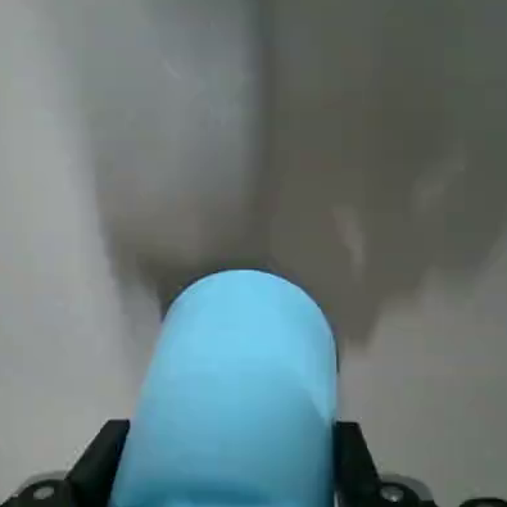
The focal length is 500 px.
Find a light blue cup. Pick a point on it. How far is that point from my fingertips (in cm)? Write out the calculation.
Where the fingertips would meet: at (235, 442), depth ≈ 15.6 cm
Light blue cup: at (223, 494), depth ≈ 10.6 cm
Forward = object depth - fingertip depth = 10.6 - 15.6 = -5.0 cm
Right of the fingertips ≈ 0.0 cm
Down from the fingertips ≈ -0.5 cm
Total distance = √(forward² + right² + down²) = √((-5.0)² + 0.0² + (-0.5)²) = 5.0 cm
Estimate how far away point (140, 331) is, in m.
0.19
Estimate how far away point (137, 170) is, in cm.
16.9
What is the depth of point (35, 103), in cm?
16.2
